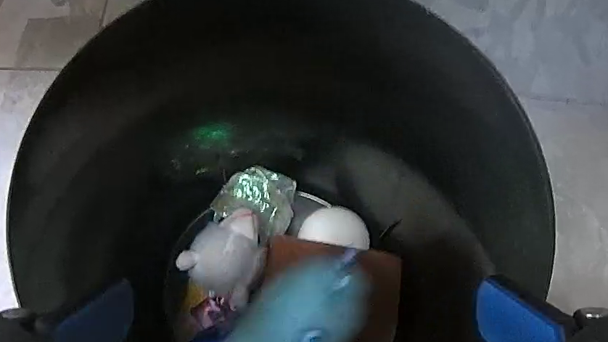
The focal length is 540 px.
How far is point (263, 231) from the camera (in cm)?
37.5
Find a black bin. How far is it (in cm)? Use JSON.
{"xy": [280, 70], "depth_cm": 29.9}
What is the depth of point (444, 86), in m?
0.257
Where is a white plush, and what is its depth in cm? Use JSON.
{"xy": [226, 251], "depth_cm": 34.4}
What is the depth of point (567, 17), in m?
0.597
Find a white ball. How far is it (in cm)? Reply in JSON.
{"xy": [334, 226], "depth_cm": 41.5}
